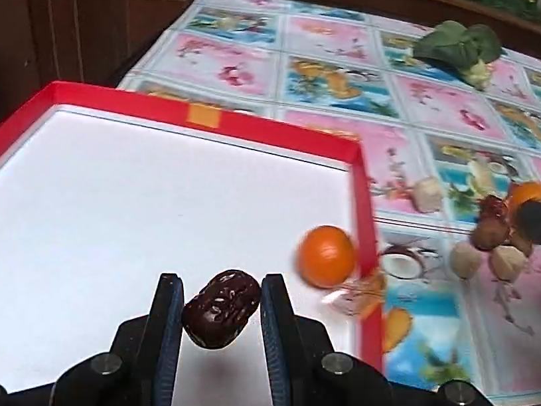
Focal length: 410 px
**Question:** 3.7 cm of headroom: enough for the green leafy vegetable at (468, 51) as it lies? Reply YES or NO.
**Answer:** NO

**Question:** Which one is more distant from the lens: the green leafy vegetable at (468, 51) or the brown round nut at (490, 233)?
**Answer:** The green leafy vegetable

